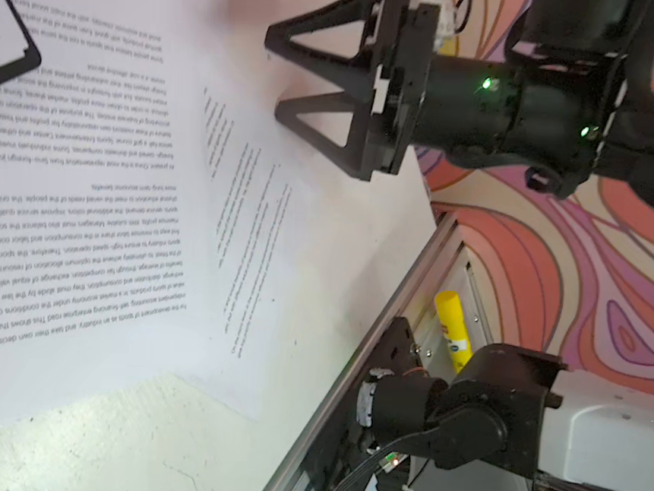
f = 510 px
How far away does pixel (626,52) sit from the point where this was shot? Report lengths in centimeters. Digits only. 32.8
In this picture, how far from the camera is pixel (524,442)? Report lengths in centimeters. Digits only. 38.1
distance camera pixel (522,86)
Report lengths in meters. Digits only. 0.347
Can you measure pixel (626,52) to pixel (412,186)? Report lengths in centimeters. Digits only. 28.9
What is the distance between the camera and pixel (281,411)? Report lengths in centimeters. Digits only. 38.1
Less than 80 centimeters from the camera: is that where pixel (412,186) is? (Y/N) Y.
